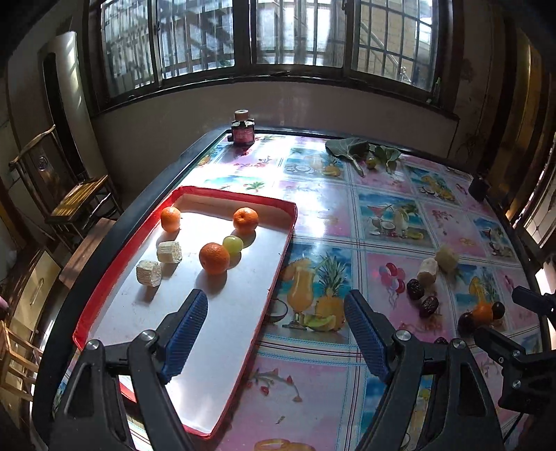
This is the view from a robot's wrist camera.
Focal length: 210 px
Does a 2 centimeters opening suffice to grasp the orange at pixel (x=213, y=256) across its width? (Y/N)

N.

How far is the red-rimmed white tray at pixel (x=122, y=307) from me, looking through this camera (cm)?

20.8 centimeters.

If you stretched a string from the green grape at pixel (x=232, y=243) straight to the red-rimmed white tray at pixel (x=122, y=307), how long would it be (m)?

0.170 meters.

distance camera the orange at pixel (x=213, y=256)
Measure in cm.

22.9 centimeters.

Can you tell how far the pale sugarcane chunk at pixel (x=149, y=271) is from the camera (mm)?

215 millimeters.

